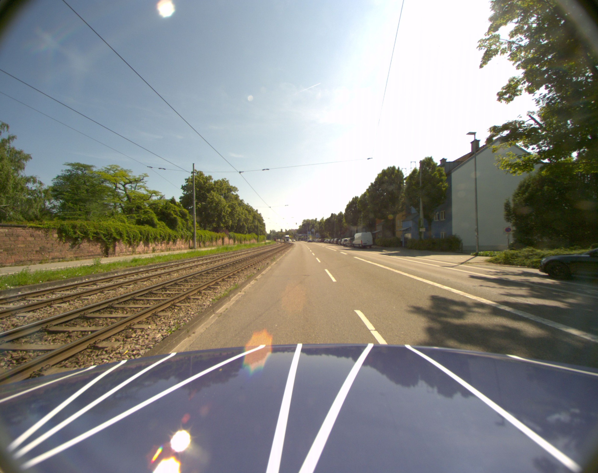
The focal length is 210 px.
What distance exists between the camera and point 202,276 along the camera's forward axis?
32.4 ft

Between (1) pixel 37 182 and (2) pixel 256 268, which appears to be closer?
(2) pixel 256 268

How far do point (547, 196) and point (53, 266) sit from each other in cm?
2948

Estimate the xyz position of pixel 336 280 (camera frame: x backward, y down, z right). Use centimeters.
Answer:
(-811, 162, 142)

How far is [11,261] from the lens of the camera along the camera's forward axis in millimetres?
10446

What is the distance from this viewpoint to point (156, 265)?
491 inches

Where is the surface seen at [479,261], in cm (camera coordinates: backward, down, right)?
(-1430, 152, 1225)

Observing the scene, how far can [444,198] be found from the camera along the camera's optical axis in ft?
77.6

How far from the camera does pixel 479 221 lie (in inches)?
971

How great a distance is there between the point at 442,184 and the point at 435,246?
6869 millimetres

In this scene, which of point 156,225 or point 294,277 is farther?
point 156,225

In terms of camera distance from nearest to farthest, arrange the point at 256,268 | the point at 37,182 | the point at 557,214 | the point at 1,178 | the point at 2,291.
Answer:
the point at 2,291, the point at 256,268, the point at 557,214, the point at 1,178, the point at 37,182

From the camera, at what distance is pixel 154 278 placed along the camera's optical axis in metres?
8.82

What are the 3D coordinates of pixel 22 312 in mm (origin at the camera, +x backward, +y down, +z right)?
(-5333, 1854, -7040)

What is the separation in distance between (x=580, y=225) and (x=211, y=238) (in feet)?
125

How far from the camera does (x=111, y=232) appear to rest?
1549 cm

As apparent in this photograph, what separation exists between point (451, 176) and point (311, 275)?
82.5 feet

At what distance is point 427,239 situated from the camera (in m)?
29.0

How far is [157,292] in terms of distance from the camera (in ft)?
22.4

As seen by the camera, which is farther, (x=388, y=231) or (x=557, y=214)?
(x=388, y=231)

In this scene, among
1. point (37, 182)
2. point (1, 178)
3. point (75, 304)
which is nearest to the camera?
point (75, 304)

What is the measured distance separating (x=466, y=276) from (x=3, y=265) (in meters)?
21.4

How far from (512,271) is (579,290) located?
4248 mm
